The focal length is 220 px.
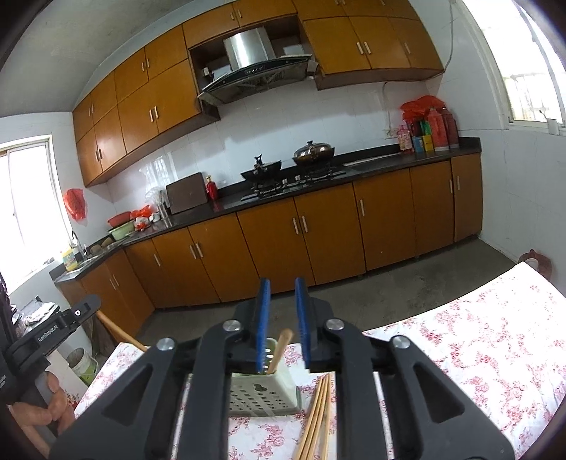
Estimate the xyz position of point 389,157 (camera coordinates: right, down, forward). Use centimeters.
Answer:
(88.7, -60.7, 156.5)

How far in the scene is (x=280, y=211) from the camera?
1360mm

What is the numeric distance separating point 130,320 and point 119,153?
1467 mm

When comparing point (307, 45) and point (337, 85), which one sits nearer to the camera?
point (307, 45)

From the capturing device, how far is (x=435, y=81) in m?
1.243

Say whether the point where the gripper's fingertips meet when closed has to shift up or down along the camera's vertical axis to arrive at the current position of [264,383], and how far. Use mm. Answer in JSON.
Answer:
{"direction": "down", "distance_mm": 142}

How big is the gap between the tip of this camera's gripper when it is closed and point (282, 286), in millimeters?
1474

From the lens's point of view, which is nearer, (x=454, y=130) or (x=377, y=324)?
(x=377, y=324)

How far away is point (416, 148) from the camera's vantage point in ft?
4.927

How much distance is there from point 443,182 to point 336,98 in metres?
1.113

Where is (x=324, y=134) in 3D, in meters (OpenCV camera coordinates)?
(0.366, -0.818, 1.705)

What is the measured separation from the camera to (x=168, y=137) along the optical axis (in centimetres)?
159.5

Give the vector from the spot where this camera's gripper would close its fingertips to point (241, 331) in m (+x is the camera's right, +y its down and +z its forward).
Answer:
(-0.017, 0.004, -0.050)

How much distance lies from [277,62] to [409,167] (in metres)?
1.117

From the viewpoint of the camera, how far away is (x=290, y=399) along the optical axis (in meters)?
0.237

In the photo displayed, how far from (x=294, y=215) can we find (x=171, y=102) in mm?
1302

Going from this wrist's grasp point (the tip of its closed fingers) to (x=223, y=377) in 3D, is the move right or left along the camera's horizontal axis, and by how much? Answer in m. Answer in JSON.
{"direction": "left", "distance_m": 0.020}

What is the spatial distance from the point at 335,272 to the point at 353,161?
0.967 metres

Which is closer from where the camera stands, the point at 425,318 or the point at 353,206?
the point at 425,318

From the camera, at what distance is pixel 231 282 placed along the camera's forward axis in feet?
5.158

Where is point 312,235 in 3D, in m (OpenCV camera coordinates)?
(0.200, 0.029, 1.402)

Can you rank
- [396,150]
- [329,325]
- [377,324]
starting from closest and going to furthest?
[329,325], [377,324], [396,150]

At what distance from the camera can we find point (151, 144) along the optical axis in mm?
1568

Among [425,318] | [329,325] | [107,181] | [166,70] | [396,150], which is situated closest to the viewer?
[329,325]

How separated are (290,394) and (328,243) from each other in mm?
1220

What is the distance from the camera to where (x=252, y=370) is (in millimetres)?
69

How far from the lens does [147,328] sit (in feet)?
5.109
